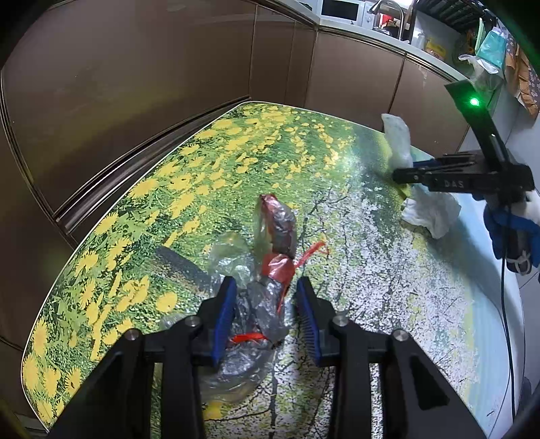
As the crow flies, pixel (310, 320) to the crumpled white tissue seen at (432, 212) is 0.191 m.
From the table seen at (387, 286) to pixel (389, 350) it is 0.091 m.
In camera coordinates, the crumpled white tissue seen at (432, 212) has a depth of 0.170 m.
